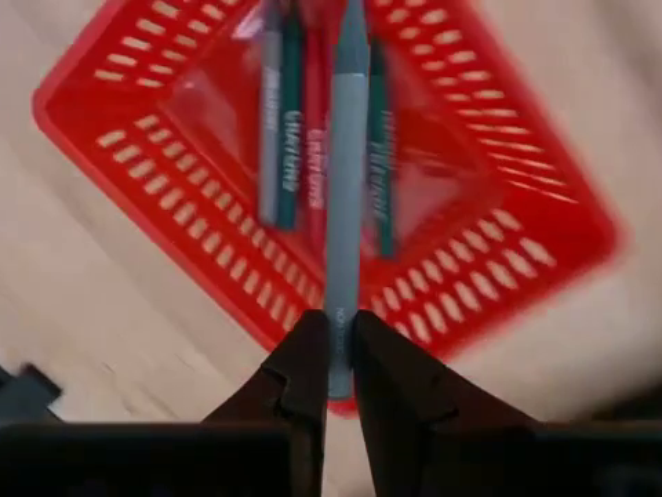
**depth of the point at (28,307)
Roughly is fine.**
22 centimeters

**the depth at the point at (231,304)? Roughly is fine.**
15 centimeters

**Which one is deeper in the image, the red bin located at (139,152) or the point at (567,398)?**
the point at (567,398)

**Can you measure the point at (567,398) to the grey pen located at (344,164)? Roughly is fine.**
20 centimeters

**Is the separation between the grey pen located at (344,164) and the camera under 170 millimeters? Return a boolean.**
true

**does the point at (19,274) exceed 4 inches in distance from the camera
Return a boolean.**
true

